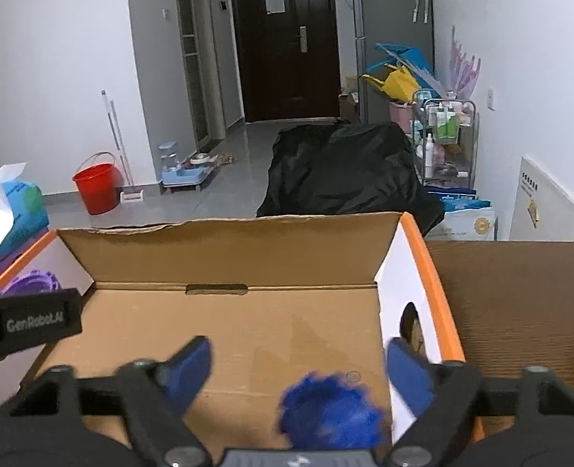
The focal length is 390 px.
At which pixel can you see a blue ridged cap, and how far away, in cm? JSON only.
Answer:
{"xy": [333, 418], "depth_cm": 18.8}

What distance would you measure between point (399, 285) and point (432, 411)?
0.654 feet

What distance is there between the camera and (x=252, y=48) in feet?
13.51

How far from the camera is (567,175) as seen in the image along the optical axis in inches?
32.41

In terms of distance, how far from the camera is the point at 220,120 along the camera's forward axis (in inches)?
146.13

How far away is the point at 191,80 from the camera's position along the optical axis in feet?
10.74

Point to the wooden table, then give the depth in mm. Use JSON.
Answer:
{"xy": [558, 309], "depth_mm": 263}

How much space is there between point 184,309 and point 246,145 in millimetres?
3440

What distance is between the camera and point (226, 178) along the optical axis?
281.7 cm

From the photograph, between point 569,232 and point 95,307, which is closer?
point 95,307

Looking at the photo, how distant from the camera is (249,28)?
4.01 m

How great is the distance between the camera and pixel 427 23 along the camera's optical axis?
2274 millimetres

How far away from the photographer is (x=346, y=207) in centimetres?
133.3

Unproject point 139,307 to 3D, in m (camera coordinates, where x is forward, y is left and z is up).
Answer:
(0.326, 0.134, -0.065)

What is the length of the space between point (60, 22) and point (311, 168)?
228.7 centimetres

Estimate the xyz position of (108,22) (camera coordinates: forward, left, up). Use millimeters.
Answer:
(2117, 1209, 1427)

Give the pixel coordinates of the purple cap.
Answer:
(30, 283)

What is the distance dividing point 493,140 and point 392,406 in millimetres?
1510

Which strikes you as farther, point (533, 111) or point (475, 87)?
point (475, 87)

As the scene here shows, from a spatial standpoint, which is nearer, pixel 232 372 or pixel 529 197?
pixel 232 372
